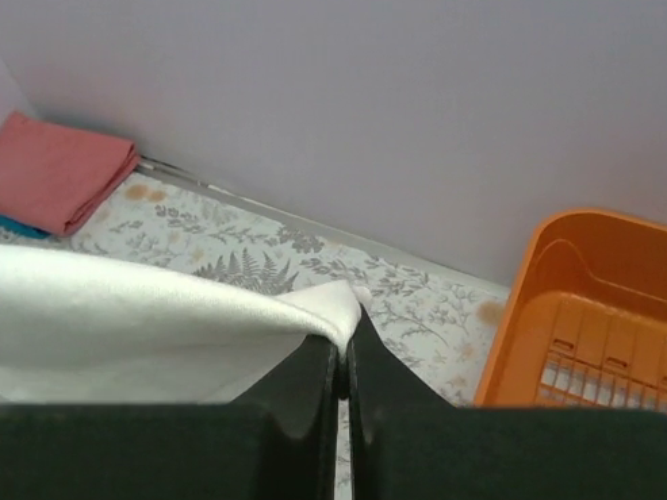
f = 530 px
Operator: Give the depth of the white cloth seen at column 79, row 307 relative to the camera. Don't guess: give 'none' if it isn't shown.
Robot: about 14.1 centimeters
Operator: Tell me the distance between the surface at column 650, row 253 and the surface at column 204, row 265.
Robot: about 58.8 centimeters
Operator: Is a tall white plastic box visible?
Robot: nope
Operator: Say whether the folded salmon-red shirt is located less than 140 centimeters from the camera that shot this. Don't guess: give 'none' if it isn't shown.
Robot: yep
